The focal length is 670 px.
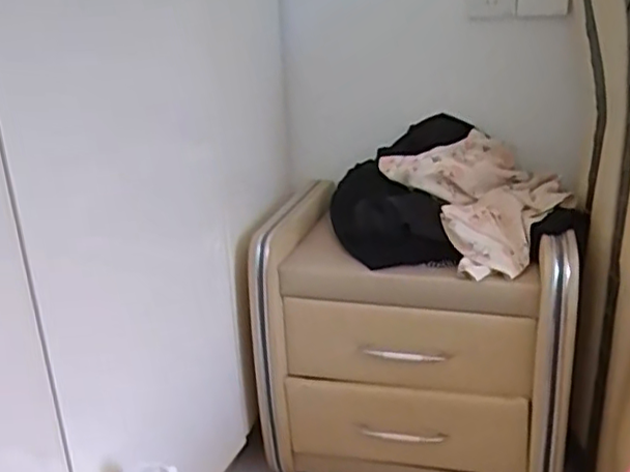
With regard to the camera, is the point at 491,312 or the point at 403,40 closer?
the point at 403,40

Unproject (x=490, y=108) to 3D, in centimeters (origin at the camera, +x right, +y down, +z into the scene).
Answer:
(27.4, -20.0, 104.5)

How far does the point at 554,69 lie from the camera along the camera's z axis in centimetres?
96.4

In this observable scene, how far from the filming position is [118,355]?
3.230 feet

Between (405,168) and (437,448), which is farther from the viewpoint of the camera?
(437,448)

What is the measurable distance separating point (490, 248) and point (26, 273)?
2.169 feet

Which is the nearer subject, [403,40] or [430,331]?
[403,40]

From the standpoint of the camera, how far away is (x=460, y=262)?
1.05 meters

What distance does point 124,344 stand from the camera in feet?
3.22

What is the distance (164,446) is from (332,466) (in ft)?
0.96

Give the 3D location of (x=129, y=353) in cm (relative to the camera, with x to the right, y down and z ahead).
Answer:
(-27.7, 17.5, 99.7)

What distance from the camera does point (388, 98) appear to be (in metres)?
1.04

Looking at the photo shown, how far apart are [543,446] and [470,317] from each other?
8.82 inches

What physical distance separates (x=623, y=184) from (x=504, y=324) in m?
0.37

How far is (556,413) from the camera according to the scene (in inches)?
37.13

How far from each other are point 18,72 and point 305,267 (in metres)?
0.73

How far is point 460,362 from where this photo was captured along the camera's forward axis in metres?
1.11

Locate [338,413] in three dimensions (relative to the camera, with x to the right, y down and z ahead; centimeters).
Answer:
(4.0, 30.2, 114.0)

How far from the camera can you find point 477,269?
3.450 feet

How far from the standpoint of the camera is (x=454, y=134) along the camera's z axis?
1.08 m

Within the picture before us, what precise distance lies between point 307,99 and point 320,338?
17.91 inches
